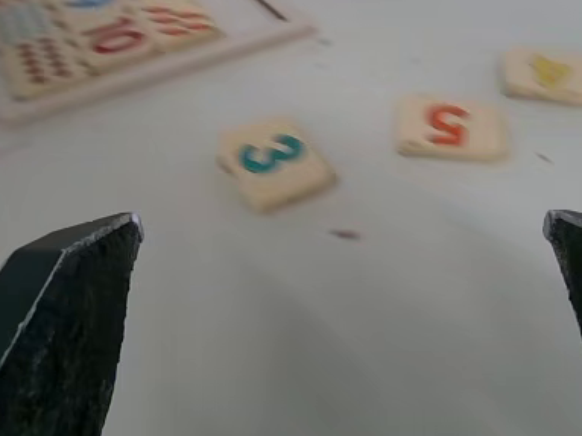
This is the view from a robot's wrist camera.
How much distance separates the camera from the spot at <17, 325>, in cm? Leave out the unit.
6.3
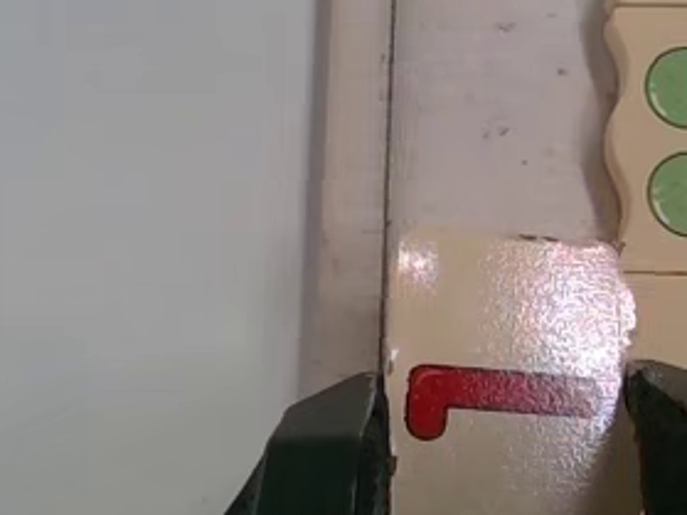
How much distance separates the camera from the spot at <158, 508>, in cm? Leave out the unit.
12.2
